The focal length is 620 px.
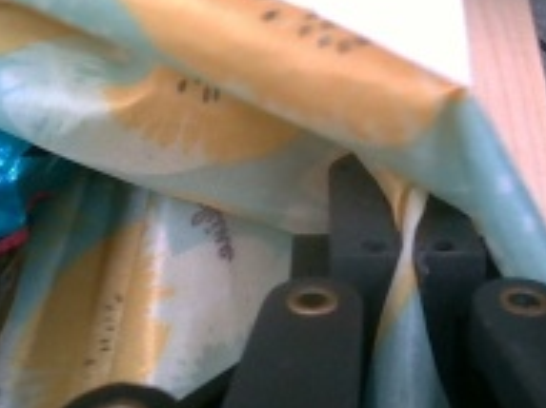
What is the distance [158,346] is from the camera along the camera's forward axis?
10.0 centimetres

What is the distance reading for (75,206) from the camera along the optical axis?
0.13m

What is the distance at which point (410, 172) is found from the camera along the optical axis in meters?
0.09

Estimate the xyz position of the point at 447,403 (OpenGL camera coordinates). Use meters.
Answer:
(0.022, -0.025, -0.078)

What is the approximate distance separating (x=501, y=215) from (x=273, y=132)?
40 millimetres

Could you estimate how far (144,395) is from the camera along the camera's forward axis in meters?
0.06

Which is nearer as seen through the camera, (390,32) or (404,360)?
(404,360)

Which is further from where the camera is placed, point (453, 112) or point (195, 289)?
point (195, 289)

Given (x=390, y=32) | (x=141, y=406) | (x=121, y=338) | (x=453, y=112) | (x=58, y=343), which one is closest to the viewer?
(x=141, y=406)

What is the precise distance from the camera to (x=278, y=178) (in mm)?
109

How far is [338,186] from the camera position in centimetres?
9.6

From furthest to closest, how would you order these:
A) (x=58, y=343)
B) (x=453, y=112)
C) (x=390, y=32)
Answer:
(x=390, y=32) > (x=58, y=343) > (x=453, y=112)

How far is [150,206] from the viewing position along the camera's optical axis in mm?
121

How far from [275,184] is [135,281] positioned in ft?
0.10

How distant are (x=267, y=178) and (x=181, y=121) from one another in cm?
1.8

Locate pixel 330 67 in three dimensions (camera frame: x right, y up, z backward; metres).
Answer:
(0.008, 0.019, -0.084)

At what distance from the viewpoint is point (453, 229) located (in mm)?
85

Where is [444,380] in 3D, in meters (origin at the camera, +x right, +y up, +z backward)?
(0.022, -0.022, -0.078)

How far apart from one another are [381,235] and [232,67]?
0.03 meters

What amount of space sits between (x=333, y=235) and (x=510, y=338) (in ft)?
0.09

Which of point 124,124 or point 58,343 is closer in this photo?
point 124,124

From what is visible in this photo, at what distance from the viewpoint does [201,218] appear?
0.389 feet
